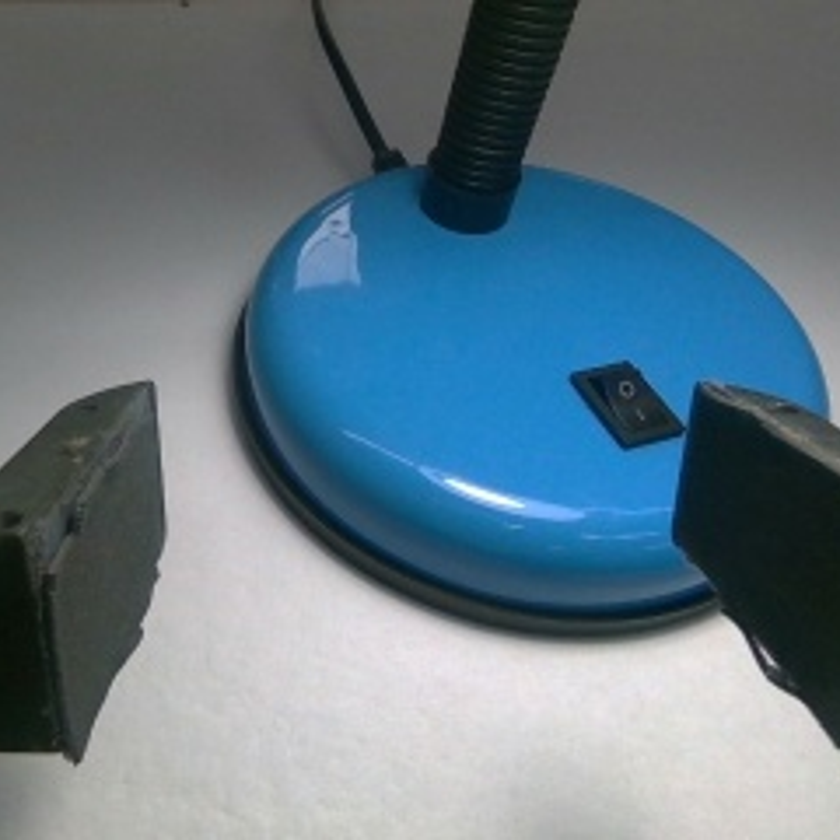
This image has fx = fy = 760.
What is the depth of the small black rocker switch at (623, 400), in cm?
15.2
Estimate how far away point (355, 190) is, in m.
0.203
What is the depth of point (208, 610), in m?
0.145
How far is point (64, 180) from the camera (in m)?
0.239
